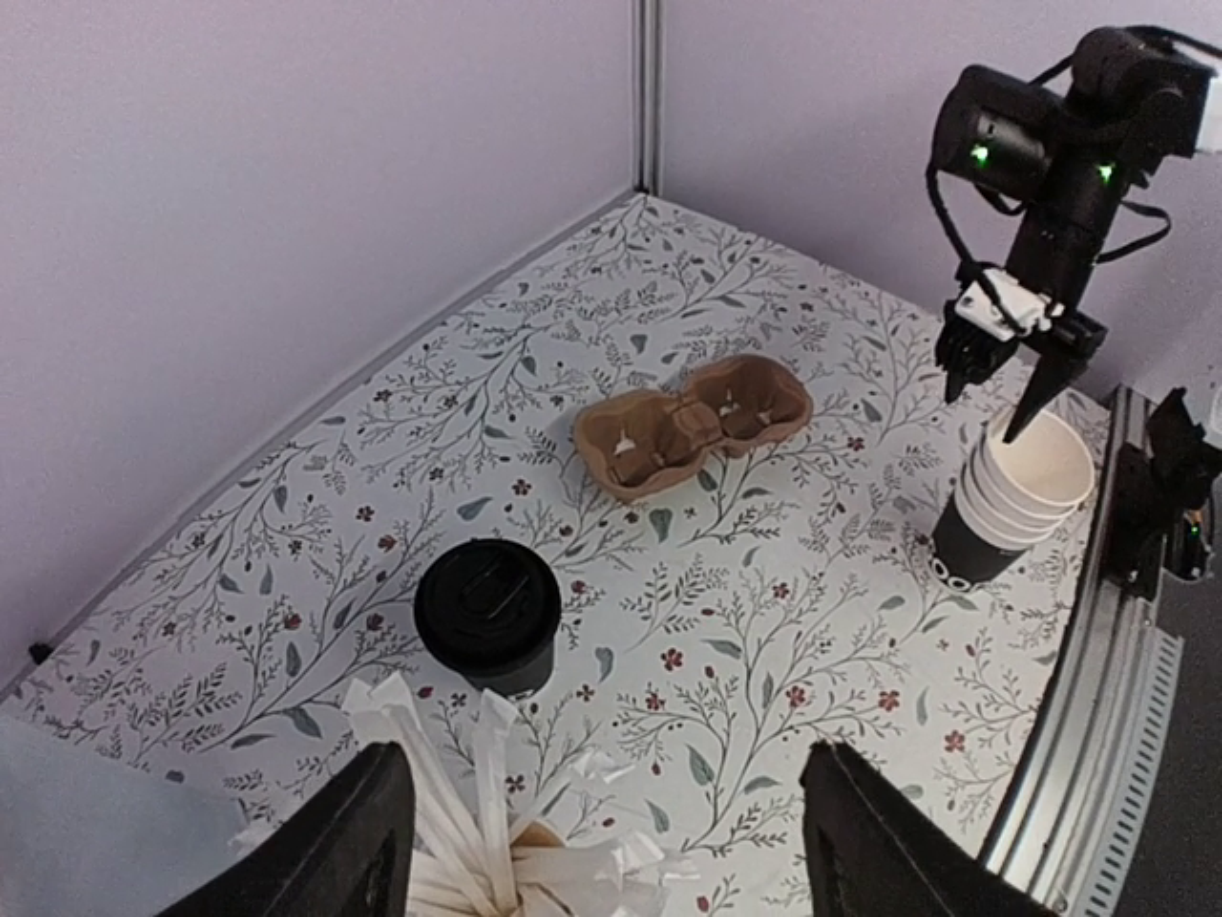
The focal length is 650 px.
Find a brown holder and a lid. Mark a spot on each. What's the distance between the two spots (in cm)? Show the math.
Brown holder: at (646, 440), depth: about 58.5 cm
Lid: at (489, 593), depth: about 37.0 cm
Gap across the image: about 13.9 cm
Depth gap = 58.5 - 37.0 = 21.5 cm
Total distance = sqrt(gap across the image^2 + depth gap^2) = sqrt(13.9^2 + 21.5^2) = 25.6 cm
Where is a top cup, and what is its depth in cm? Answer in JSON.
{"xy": [1045, 469], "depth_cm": 40.2}
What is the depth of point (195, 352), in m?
0.504
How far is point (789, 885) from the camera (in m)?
0.351
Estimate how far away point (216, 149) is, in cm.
43.0
